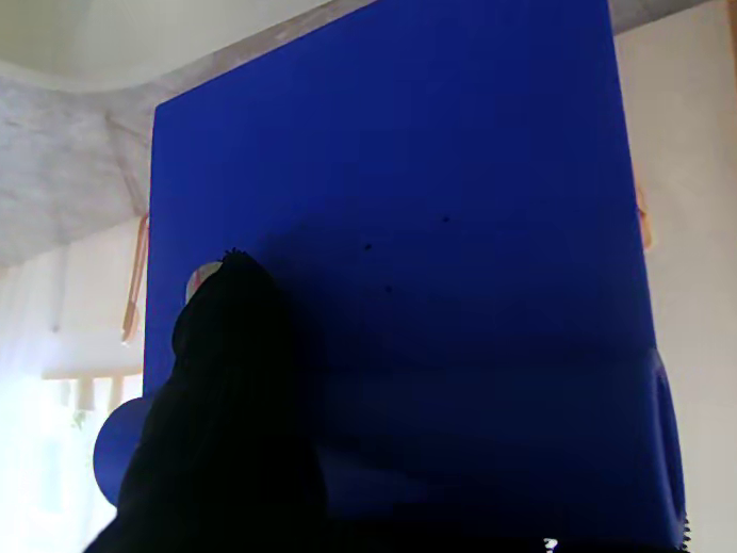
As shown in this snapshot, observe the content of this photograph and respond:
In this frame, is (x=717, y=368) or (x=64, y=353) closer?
(x=717, y=368)

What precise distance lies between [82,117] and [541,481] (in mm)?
398

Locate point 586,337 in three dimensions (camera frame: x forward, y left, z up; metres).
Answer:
(0.080, -0.030, -0.008)

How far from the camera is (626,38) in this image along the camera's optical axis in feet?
1.143

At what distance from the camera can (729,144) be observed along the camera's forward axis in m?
0.293

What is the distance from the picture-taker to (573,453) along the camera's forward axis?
0.250 feet

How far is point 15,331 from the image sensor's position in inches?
31.78

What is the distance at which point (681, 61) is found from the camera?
32.3 centimetres

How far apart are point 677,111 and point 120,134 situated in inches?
14.16

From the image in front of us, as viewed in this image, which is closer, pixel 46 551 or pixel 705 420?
pixel 705 420

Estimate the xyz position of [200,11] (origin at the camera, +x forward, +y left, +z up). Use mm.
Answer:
(218, 61, 95)

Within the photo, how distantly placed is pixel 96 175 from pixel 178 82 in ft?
0.625

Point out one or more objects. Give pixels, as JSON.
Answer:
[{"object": "blue scraper", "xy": [405, 244]}]

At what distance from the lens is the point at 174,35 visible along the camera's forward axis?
0.226 metres

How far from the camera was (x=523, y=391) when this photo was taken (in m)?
0.082

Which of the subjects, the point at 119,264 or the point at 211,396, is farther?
the point at 119,264

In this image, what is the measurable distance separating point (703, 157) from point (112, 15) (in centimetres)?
28.1

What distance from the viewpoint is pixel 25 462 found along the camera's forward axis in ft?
2.391
